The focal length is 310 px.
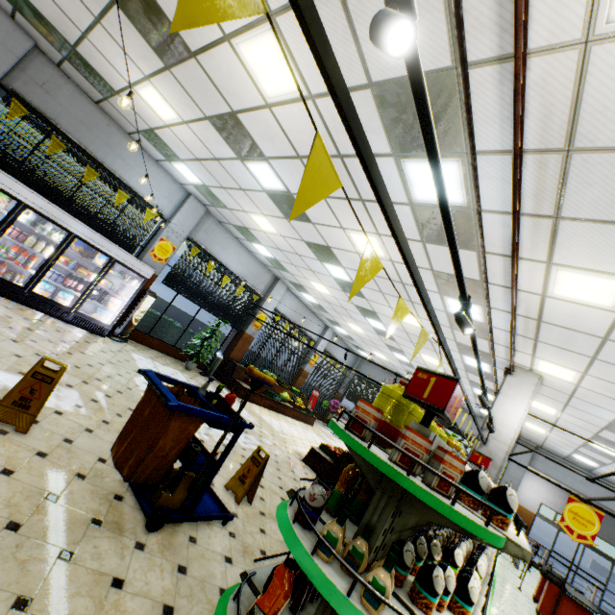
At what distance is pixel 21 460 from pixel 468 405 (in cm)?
511

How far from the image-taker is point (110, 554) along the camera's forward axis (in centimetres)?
254

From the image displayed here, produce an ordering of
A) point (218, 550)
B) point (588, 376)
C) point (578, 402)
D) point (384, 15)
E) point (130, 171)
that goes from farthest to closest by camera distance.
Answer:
1. point (130, 171)
2. point (578, 402)
3. point (588, 376)
4. point (218, 550)
5. point (384, 15)

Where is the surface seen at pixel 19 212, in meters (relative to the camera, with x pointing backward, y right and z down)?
(-6.57, -6.15, -2.02)

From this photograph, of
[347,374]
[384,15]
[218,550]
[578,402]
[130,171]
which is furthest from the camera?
[347,374]

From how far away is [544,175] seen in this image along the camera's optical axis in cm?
310

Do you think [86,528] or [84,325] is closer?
[86,528]

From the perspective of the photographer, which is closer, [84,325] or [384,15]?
[384,15]

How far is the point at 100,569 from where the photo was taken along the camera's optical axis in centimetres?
237

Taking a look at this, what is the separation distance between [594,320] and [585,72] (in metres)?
3.78

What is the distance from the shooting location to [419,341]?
7.45 ft

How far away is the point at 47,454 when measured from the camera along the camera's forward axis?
10.4ft

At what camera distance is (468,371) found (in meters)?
10.4

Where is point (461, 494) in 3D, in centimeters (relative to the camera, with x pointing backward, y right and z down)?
(-184, 92, 112)

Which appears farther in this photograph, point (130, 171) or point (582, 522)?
point (130, 171)

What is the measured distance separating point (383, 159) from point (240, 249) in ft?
28.8

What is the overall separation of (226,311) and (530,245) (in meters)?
10.4

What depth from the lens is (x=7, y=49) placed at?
637cm

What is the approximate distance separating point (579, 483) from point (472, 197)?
16574mm

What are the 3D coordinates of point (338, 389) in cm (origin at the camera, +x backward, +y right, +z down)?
(-2094, 213, 559)

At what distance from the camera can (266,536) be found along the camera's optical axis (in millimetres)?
4098

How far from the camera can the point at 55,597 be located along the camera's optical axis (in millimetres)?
2020

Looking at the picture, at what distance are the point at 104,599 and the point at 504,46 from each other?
507 cm
